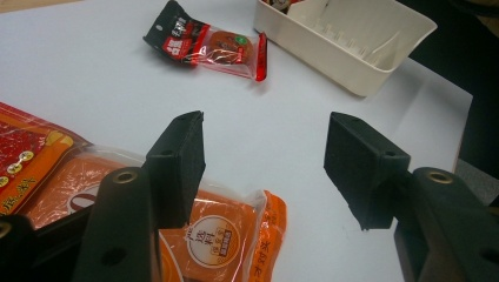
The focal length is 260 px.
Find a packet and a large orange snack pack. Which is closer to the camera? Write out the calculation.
Packet: at (193, 42), depth ≈ 32.4 cm
Large orange snack pack: at (224, 248), depth ≈ 17.0 cm
Depths: 17.0 < 32.4
Answer: large orange snack pack
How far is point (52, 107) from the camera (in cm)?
23.3
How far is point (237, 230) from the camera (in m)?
0.180
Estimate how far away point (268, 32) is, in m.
0.388
